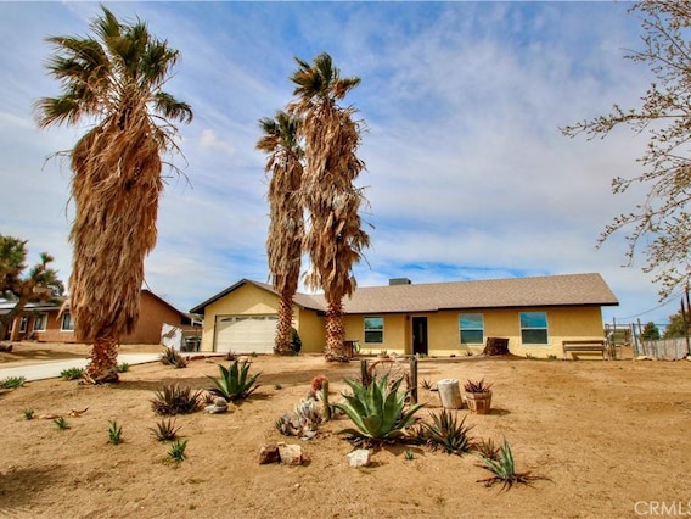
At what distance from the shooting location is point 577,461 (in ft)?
17.4

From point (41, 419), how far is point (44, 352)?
20.0m

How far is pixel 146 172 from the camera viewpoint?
1208cm

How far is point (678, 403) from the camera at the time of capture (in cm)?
788

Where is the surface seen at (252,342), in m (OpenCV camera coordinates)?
(-5.66, 5.11, 24.22)

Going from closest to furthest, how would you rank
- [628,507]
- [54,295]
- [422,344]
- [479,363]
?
[628,507] → [479,363] → [422,344] → [54,295]

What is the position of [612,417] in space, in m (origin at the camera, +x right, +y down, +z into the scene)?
(5.02, 2.96, 7.15)

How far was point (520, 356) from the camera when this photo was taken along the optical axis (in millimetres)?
19113

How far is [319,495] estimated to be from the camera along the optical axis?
4.77 meters

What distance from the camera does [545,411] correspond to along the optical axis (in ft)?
25.2

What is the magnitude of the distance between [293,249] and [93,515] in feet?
53.0

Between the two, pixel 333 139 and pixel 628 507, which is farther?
pixel 333 139

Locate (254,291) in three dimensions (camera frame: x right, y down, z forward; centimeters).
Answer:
(-570, 205, 2502)

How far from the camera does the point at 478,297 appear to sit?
22.1 meters

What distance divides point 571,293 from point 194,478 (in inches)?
783

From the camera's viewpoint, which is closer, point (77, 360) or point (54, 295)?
point (77, 360)

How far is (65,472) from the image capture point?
587 cm

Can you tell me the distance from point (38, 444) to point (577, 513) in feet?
27.2

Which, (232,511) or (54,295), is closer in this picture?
(232,511)

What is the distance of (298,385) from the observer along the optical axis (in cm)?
1076

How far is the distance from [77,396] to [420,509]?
942 centimetres

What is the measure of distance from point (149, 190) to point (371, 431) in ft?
32.9

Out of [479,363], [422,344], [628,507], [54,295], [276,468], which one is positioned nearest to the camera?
[628,507]
